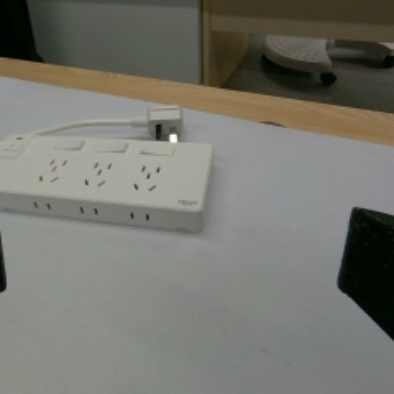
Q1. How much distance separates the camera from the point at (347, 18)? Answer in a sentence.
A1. From where the picture was taken, the point at (347, 18) is about 128.6 cm away.

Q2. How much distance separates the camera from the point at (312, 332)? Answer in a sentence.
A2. From where the picture was taken, the point at (312, 332) is about 22.6 cm away.

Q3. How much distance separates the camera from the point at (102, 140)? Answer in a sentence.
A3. From where the picture was taken, the point at (102, 140) is about 33.3 cm away.

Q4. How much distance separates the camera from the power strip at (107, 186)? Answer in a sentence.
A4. From where the picture was taken, the power strip at (107, 186) is about 28.6 cm away.

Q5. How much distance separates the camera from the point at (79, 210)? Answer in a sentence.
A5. From where the picture was taken, the point at (79, 210) is about 28.2 cm away.

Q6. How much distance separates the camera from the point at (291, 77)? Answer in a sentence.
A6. From where the picture was taken, the point at (291, 77) is about 180.3 cm away.

